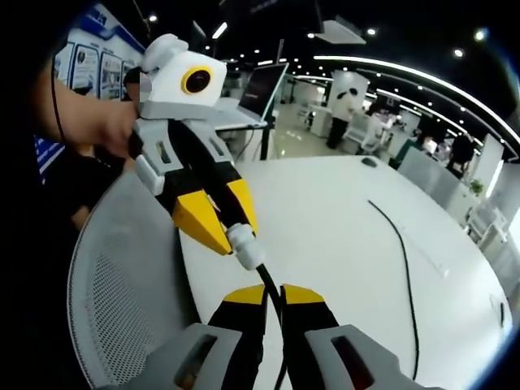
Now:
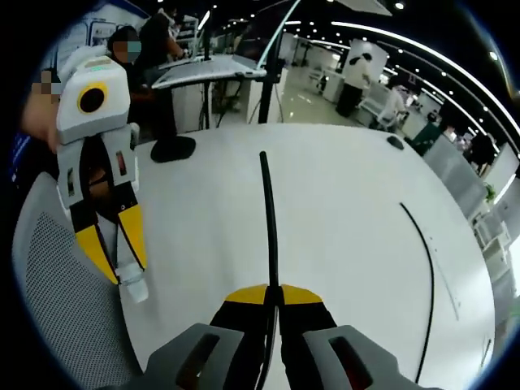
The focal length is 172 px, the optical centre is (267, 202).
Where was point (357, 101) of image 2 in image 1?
[343, 132]
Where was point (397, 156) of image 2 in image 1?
[370, 172]
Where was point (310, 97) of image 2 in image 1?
[300, 134]
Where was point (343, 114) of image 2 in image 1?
[331, 147]
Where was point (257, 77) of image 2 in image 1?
[261, 127]
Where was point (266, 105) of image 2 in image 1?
[265, 148]
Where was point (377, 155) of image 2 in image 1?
[351, 173]
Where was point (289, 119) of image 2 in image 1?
[281, 156]
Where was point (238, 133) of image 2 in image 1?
[250, 166]
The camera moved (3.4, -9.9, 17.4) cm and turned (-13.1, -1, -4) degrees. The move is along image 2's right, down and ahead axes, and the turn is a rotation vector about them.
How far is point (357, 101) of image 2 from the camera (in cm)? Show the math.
In image 1: (343, 132)
Lens distortion: too large to triangulate
Estimated depth ≈ 241.1 cm
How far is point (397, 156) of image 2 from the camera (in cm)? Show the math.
In image 1: (370, 172)
Lens distortion: too large to triangulate
Estimated depth ≈ 52.3 cm
